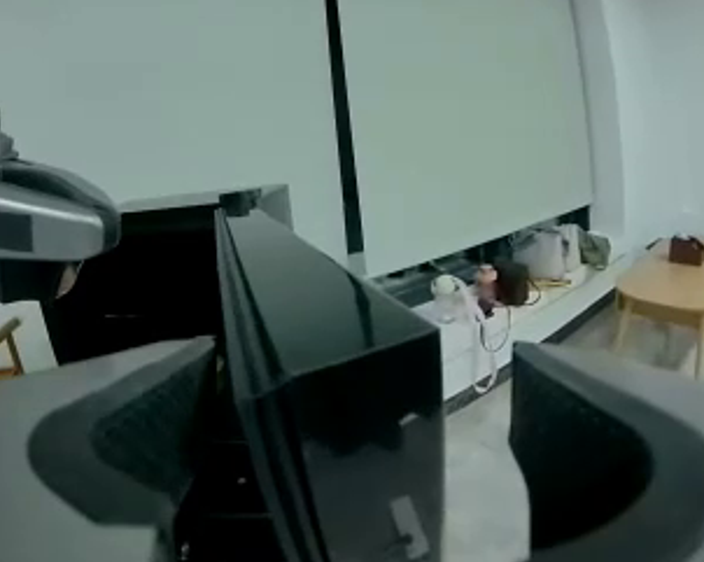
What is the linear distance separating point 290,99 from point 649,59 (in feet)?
9.337

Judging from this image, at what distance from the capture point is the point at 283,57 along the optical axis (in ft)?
3.354

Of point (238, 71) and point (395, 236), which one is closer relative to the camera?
point (238, 71)

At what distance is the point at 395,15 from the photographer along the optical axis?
3.681 feet

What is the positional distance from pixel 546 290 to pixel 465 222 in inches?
20.12

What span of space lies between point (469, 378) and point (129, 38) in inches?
70.20

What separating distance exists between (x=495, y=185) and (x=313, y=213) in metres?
0.920

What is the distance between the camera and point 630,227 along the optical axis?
1.977 meters

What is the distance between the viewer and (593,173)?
78.22 inches

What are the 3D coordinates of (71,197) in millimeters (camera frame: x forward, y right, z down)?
(165, -159, -38)

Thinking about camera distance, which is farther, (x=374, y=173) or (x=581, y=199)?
(x=581, y=199)

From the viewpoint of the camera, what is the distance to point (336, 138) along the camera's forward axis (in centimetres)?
120.3

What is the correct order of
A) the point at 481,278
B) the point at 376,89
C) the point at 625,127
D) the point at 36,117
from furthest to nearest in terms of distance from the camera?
the point at 625,127 → the point at 481,278 → the point at 376,89 → the point at 36,117

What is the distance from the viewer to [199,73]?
92.7 cm

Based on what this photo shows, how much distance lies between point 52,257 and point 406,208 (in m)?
1.316

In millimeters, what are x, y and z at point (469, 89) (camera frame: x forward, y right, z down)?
(1380, 545, -838)

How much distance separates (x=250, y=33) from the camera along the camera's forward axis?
3.114 feet

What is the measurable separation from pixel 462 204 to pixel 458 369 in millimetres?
707

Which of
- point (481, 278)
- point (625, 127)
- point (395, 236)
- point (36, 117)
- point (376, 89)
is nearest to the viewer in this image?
point (36, 117)

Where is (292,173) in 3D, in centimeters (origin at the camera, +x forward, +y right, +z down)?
(116.9, -20.8, -36.4)

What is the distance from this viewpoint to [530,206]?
1.748 m

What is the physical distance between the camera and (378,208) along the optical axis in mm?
1319
